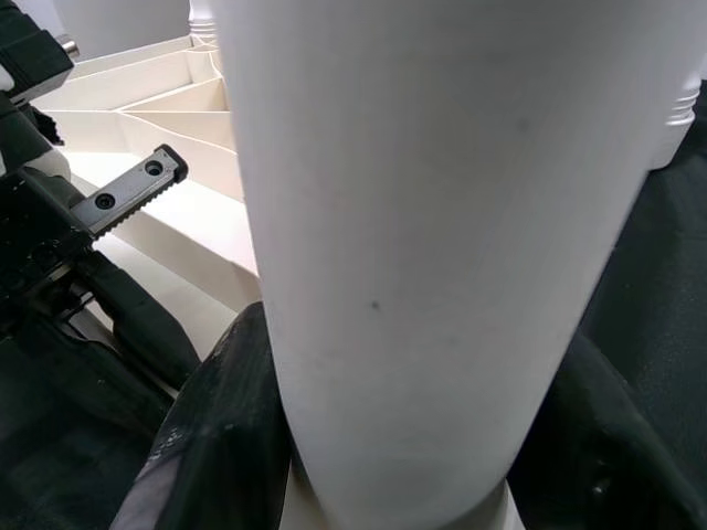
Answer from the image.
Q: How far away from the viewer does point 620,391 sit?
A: The camera is 2.3 in from point 620,391.
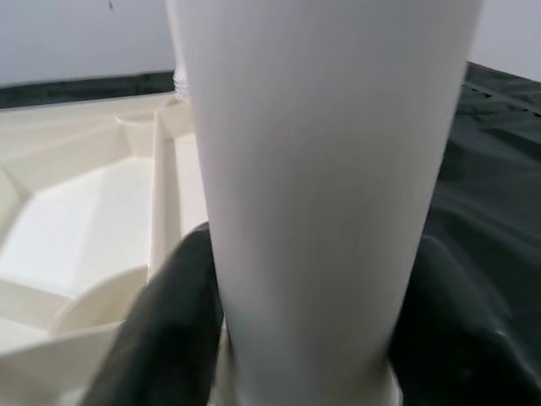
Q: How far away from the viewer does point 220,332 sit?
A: The camera is 2.7 in from point 220,332.
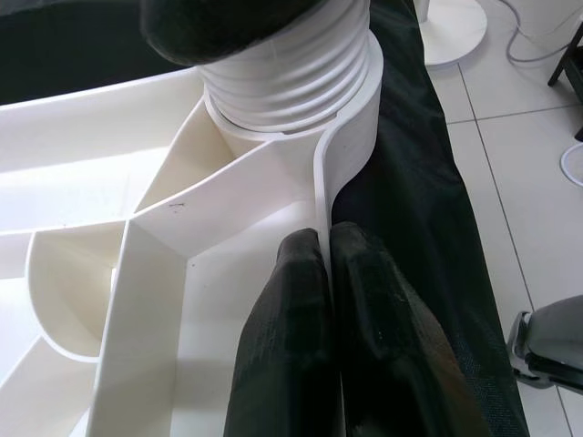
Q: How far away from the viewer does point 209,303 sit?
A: The camera is 5.5 in from point 209,303.
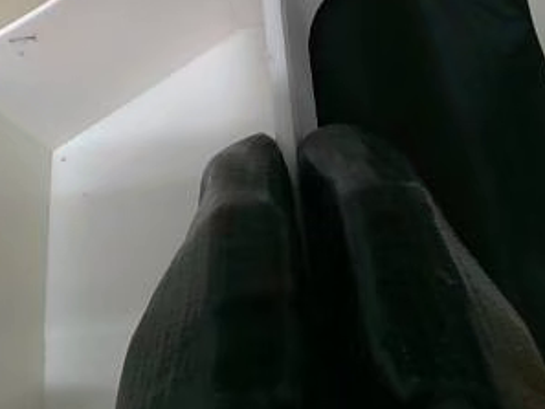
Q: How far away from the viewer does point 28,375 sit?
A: The camera is 5.2 in from point 28,375.
